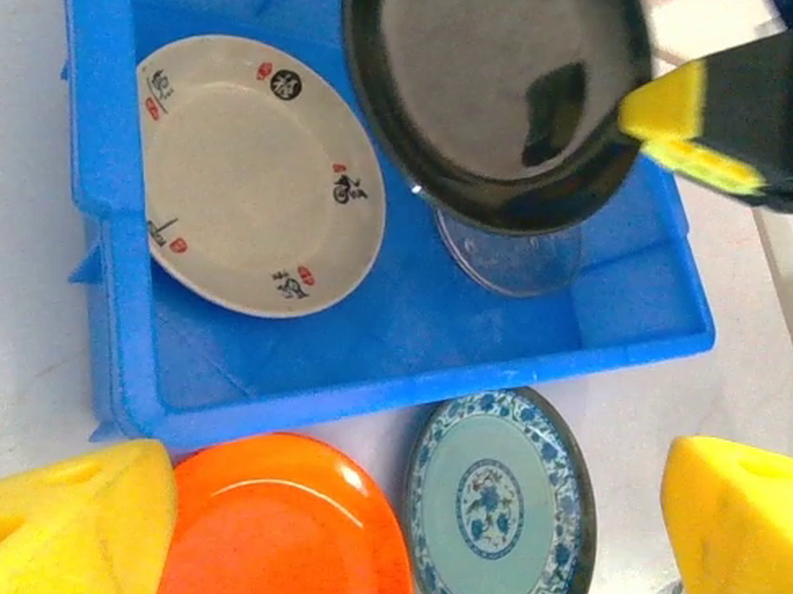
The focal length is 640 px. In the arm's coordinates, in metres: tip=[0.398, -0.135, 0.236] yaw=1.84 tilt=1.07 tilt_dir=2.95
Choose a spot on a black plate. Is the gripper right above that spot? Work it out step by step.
Black plate: at (491, 25)
Where the gripper would land: (72, 520)
Gap right in the picture ≈ 0.087 m
Gap up in the picture ≈ 0.181 m
Picture right, in the arm's axes = (cos(yaw), sin(yaw)) = (cos(1.84), sin(1.84)) = (-0.266, 0.964)
Picture up, in the arm's axes = (-sin(yaw), cos(yaw)) = (-0.964, -0.266)
Move = gap right × picture right + gap up × picture up = 0.087 × (-0.266, 0.964) + 0.181 × (-0.964, -0.266) = (-0.198, 0.036) m
New position = tip + move = (0.398, -0.135) + (-0.198, 0.036) = (0.200, -0.099) m
Length of the move = √((-0.198)² + 0.036²) = 0.201 m
Lined up (within 0.02 m)? 0.201 ≥ 0.02, so no
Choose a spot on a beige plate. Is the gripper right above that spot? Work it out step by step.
Beige plate: at (256, 173)
Where the gripper would land: (72, 520)
Gap right in the picture ≈ 0.053 m
Gap up in the picture ≈ 0.166 m
Picture right, in the arm's axes = (cos(yaw), sin(yaw)) = (cos(1.84), sin(1.84)) = (-0.266, 0.964)
Picture up, in the arm's axes = (-sin(yaw), cos(yaw)) = (-0.964, -0.266)
Move = gap right × picture right + gap up × picture up = 0.053 × (-0.266, 0.964) + 0.166 × (-0.964, -0.266) = (-0.174, 0.007) m
New position = tip + move = (0.398, -0.135) + (-0.174, 0.007) = (0.224, -0.128) m
Length of the move = √((-0.174)² + 0.007²) = 0.174 m
Lined up (within 0.02 m)? 0.174 ≥ 0.02, so no
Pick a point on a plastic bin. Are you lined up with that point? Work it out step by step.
Plastic bin: at (374, 397)
Where the gripper would land: (72, 520)
Gap right in the picture ≈ 0.074 m
Gap up in the picture ≈ 0.040 m
Picture right, in the arm's axes = (cos(yaw), sin(yaw)) = (cos(1.84), sin(1.84)) = (-0.266, 0.964)
Picture up, in the arm's axes = (-sin(yaw), cos(yaw)) = (-0.964, -0.266)
Move = gap right × picture right + gap up × picture up = 0.074 × (-0.266, 0.964) + 0.040 × (-0.964, -0.266) = (-0.058, 0.061) m
New position = tip + move = (0.398, -0.135) + (-0.058, 0.061) = (0.340, -0.074) m
Length of the move = √((-0.058)² + 0.061²) = 0.084 m
Lined up (within 0.02 m)? 0.084 ≥ 0.02, so no
